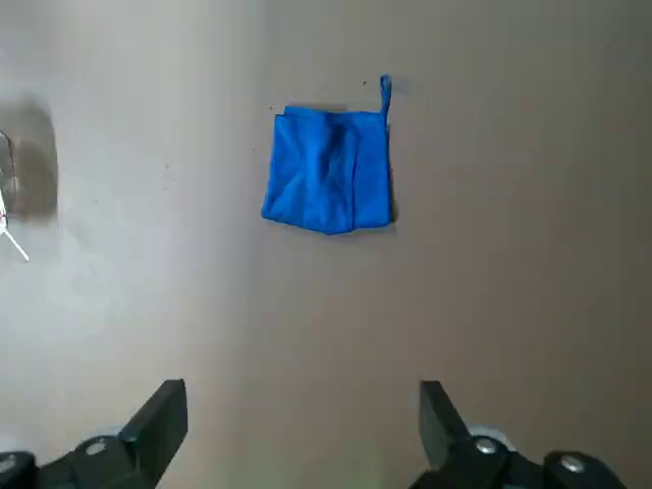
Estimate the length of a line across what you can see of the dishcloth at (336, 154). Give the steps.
Actual size ≈ 15.2 cm
Edge pixels: (270, 156), (389, 154)
Apparent size = √((389 - 270)² + (156 - 154)²) = 119 px
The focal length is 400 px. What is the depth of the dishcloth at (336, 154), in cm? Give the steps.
Distance = focal length · actual size / apparent size = 400 · 15.2 / 119 = 51.1 cm
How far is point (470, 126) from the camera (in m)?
0.501
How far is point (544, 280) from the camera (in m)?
0.539
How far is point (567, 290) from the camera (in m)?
0.542
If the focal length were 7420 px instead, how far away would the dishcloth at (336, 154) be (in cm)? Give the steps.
Distance = focal length · actual size / apparent size = 7420 · 15.2 / 119 = 947.8 cm
